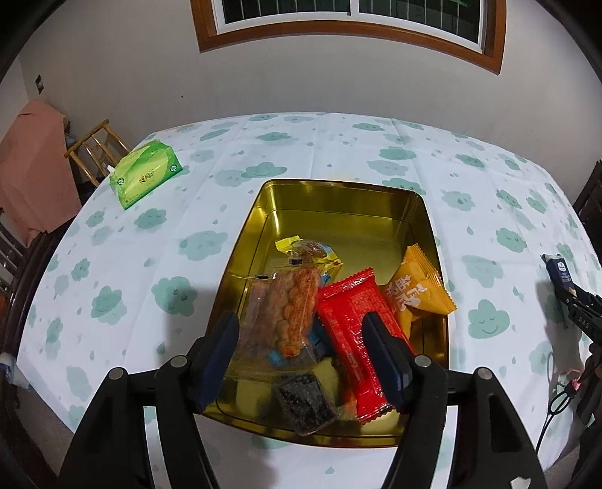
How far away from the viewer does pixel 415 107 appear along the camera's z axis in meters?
0.89

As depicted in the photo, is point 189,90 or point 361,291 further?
point 189,90

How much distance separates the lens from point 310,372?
12.6 centimetres

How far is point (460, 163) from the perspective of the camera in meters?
0.34

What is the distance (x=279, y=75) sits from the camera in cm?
87.2

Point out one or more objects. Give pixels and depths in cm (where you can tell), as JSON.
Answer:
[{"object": "wooden chair", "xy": [94, 149]}, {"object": "gold tin", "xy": [340, 196], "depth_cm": 24.8}]

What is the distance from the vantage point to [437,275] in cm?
15.8

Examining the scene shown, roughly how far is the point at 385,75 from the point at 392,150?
825mm

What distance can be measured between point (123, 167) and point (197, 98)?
101.1cm

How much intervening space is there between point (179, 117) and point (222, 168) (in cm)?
114.5

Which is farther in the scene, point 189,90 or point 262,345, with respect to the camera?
point 189,90

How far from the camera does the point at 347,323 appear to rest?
0.16 meters

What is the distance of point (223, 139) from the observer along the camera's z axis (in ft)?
1.39

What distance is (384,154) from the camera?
354 millimetres

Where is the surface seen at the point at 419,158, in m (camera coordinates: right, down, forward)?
(0.212, -0.174, 0.347)

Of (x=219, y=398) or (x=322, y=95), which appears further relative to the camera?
(x=322, y=95)

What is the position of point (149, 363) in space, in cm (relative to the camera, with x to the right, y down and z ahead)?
(-15.4, 10.9, 18.1)

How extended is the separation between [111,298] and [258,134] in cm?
39.6
